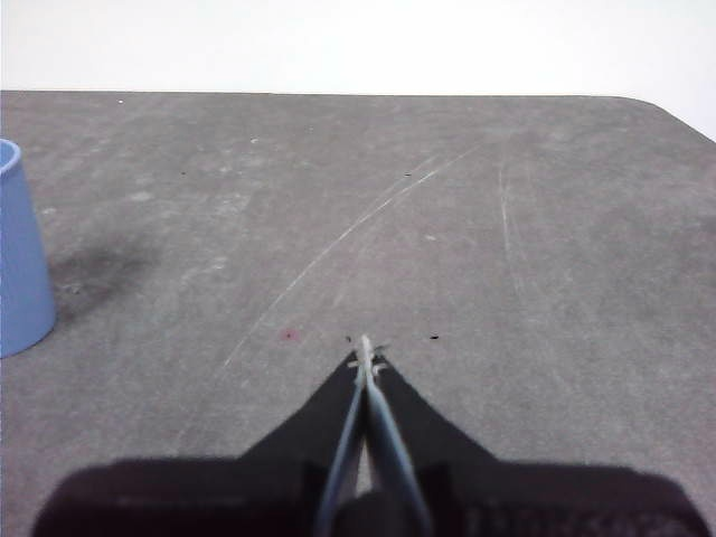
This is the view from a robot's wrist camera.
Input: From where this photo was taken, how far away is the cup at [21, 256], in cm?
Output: 26.1 centimetres.
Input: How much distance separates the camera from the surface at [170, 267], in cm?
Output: 36.3 centimetres.
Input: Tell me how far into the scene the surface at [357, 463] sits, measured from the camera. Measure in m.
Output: 0.113 metres.
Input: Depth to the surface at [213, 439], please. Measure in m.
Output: 0.245 metres.
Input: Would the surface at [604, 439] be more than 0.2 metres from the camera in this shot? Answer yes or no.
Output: Yes.
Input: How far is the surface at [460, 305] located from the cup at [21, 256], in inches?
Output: 9.9 inches.
